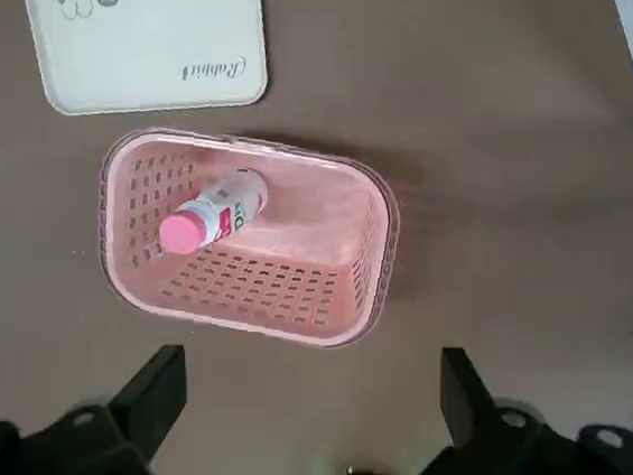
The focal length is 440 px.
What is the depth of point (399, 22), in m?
0.528
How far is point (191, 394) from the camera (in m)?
0.688
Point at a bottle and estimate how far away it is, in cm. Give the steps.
Pixel: (229, 203)
Opposite edges: (200, 194), (228, 235)
Size in pixels = sqrt((228 - 200)^2 + (235 - 194)^2) = 50 px
True size: about 5.0 cm
Depth = focal length * true size / size in pixels = 440 * 5.0 / 50 = 44.0 cm
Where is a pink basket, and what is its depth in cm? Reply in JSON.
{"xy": [304, 273], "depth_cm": 58.2}
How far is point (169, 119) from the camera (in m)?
0.584
